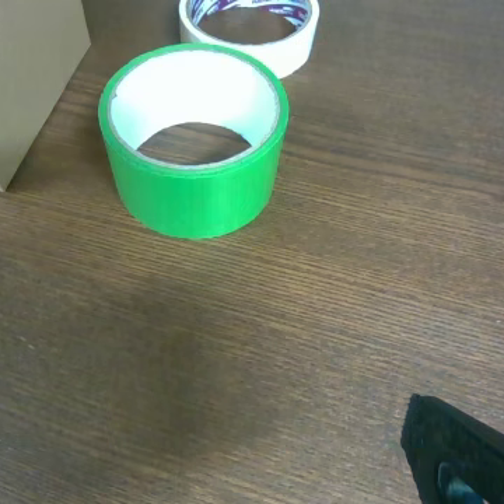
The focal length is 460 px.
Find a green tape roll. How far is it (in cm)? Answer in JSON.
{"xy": [196, 140], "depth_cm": 27.0}
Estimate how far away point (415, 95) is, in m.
0.286
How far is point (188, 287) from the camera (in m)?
0.223
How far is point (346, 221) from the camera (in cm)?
24.0
